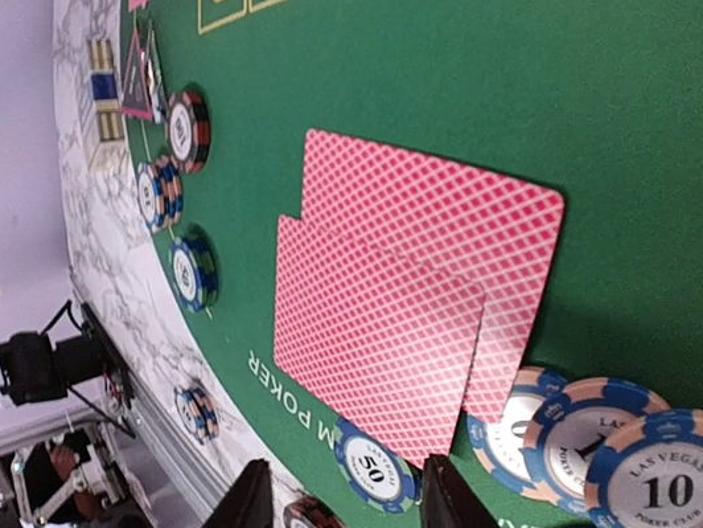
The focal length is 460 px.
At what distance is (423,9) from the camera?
10.2cm

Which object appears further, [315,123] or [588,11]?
[315,123]

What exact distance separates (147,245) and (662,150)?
0.306 meters

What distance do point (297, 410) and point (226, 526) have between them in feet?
0.414

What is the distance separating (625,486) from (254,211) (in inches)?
6.19

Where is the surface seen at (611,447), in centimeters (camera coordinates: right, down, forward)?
(5.5, 3.9, 8.1)

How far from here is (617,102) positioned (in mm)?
76

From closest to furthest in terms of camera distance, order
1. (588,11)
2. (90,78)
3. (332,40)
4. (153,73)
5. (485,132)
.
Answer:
1. (588,11)
2. (485,132)
3. (332,40)
4. (153,73)
5. (90,78)

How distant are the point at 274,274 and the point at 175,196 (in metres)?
0.090

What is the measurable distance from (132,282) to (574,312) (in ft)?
1.150

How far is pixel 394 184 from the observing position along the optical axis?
0.404 feet

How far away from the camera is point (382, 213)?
129mm

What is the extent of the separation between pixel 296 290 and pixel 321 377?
0.111 ft

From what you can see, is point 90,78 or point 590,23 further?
point 90,78

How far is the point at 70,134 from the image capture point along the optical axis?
465mm

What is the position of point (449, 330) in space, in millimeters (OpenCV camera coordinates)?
(26, 18, 120)

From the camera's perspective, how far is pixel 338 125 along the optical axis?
0.441ft

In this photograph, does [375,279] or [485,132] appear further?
[375,279]

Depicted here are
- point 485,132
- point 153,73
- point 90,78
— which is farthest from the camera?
point 90,78

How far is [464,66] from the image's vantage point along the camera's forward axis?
0.326ft

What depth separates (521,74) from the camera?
0.090 meters

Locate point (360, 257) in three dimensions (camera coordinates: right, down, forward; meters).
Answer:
(0.003, -0.002, 0.140)

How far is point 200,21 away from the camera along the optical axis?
0.596ft
